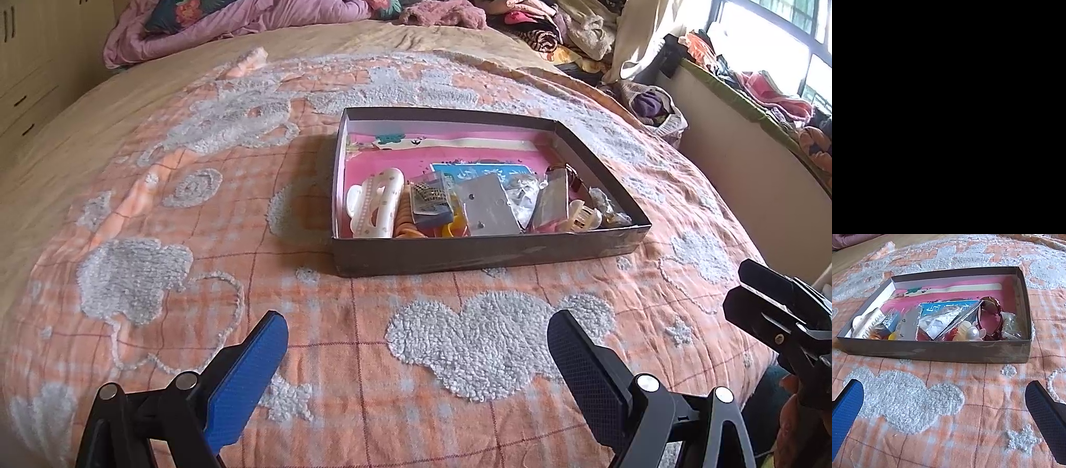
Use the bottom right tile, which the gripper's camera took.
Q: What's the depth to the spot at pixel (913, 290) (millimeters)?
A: 451 mm, roughly.
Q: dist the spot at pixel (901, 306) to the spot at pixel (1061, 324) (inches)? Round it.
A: Close to 12 in.
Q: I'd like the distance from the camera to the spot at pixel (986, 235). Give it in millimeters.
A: Approximately 723 mm.
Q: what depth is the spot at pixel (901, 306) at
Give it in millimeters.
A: Somewhere near 407 mm.
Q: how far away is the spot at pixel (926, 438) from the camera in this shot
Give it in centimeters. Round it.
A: 20 cm, roughly.
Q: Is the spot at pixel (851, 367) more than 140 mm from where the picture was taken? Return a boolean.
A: true
